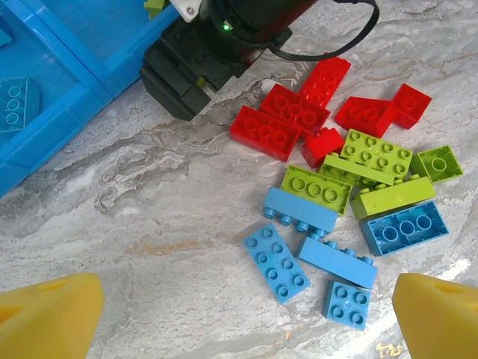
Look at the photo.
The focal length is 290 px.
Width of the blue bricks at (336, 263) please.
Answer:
The width across the blue bricks at (336, 263) works out to 2.0 centimeters.
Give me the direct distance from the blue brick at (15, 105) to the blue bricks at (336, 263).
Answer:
Measured in 3D, the distance from the blue brick at (15, 105) to the blue bricks at (336, 263) is 36.5 centimeters.
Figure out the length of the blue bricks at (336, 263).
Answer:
Judging from the image, the blue bricks at (336, 263) is about 6.5 centimeters long.
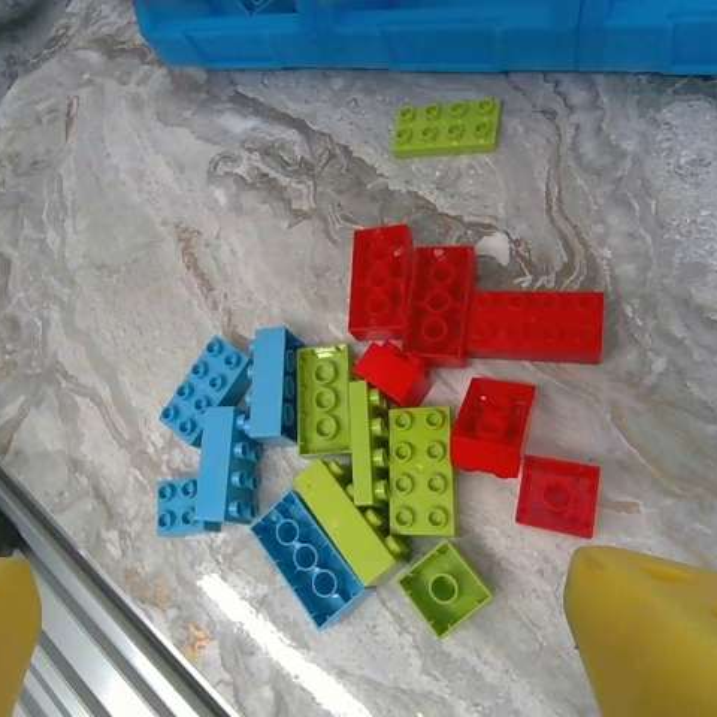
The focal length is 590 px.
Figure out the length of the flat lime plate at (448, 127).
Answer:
Judging from the image, the flat lime plate at (448, 127) is about 6.3 centimeters long.
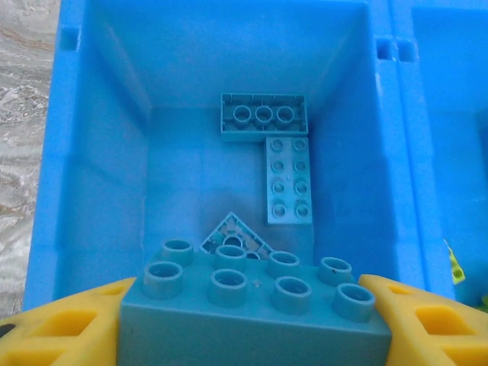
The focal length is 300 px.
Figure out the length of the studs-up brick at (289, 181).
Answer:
Judging from the image, the studs-up brick at (289, 181) is about 6.3 centimeters long.
